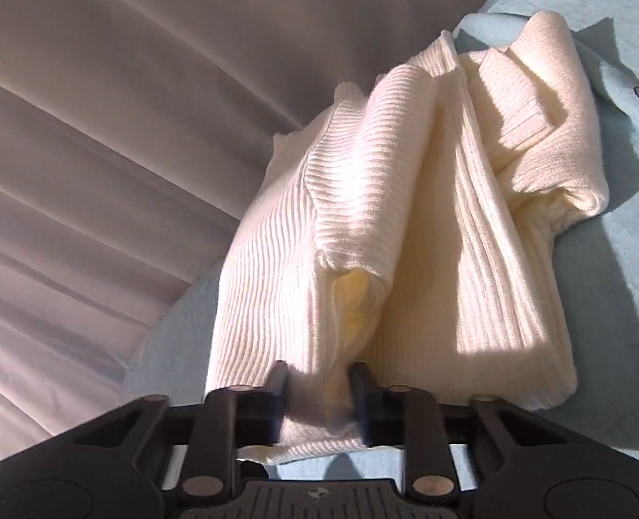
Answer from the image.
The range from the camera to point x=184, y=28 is 12.9 inches.
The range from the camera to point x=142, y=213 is 19.5 inches.
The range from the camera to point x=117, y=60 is 13.4 inches.
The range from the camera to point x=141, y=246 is 20.9 inches.
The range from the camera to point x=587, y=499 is 1.8 inches.
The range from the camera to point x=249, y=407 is 3.5 inches.
